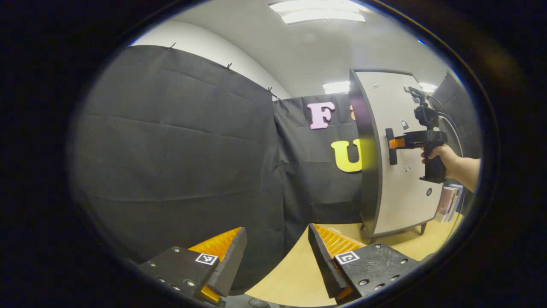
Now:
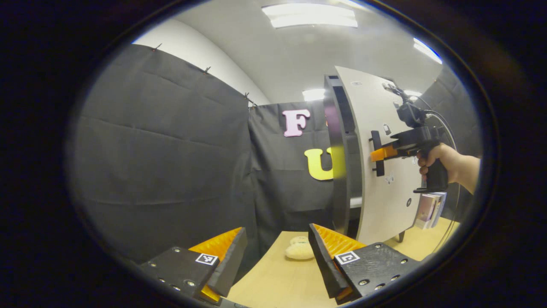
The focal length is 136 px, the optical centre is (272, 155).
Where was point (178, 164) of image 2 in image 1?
[208, 157]
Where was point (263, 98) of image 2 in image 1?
[284, 92]
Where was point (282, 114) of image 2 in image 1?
[307, 107]
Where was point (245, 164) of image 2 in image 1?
[273, 156]
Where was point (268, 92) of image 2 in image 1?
[289, 86]
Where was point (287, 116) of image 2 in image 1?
[312, 109]
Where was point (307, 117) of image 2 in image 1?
[331, 109]
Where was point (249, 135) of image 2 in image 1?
[275, 128]
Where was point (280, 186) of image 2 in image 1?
[309, 179]
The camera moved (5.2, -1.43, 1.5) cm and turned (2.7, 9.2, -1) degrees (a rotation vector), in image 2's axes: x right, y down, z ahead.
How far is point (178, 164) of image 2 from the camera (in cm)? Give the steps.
Match in image 1: (208, 157)
Lens distortion: too large to triangulate
Estimated depth ≈ 60.9 cm
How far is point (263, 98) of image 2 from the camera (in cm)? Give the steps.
Match in image 1: (284, 92)
Lens distortion: too large to triangulate
Estimated depth ≈ 305.4 cm
